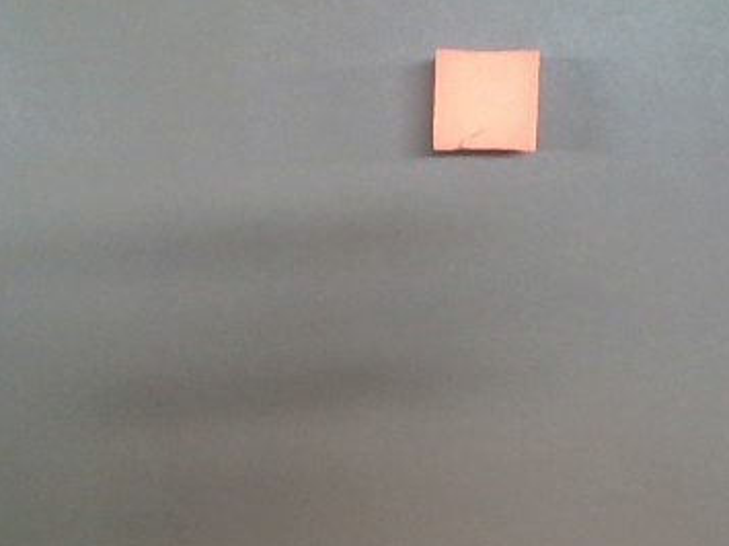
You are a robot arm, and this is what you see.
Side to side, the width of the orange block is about 64 mm.
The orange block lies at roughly 506 mm from the camera.
